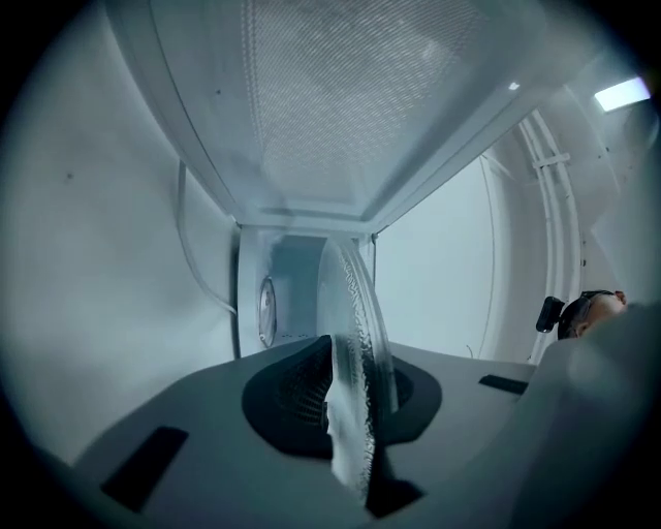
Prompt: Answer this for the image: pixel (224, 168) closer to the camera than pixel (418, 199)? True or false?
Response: true

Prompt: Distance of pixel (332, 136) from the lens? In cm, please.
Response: 9.6 centimetres

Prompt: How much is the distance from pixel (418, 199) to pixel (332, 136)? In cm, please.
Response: 12.0 centimetres

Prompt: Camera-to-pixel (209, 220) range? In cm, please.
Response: 16.8 centimetres

